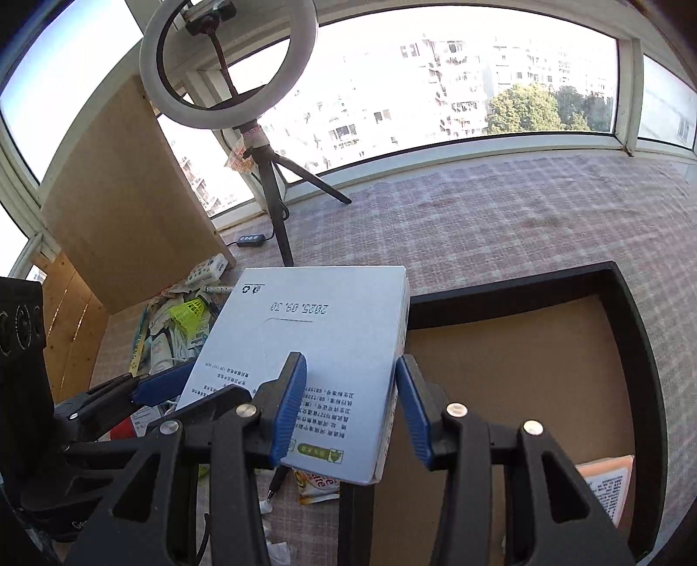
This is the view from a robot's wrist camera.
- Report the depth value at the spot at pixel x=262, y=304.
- 16.4 cm.
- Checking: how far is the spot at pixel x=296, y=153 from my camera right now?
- 47.3 cm.
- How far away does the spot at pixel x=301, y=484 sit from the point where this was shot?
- 21.5 cm.
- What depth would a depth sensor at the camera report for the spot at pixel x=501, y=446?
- 6.2 cm.
